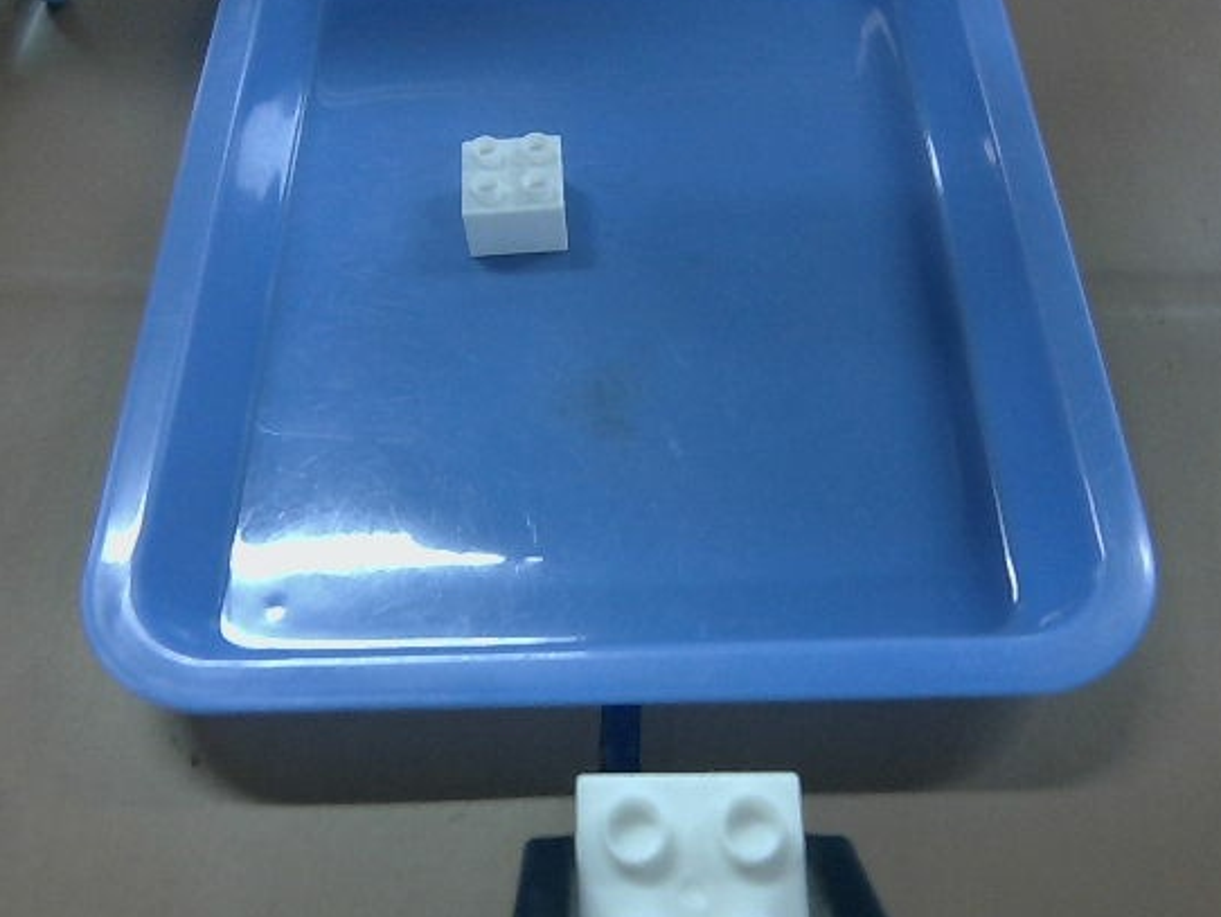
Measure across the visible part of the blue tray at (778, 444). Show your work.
True size ~ 26.3 cm
Edges: (140, 346), (1095, 346)
Size in pixels = 1095 - 140 = 955 px
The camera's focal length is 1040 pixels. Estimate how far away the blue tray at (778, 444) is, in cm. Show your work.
Distance from the camera = focal length * true size / size in pixels = 1040 * 26.3 / 955 = 28.6 cm
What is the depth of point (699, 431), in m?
0.308
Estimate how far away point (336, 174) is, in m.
0.364
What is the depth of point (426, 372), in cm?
32.2
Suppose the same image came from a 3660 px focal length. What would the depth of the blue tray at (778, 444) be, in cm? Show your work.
Distance from the camera = focal length * true size / size in pixels = 3660 * 26.3 / 955 = 100.8 cm
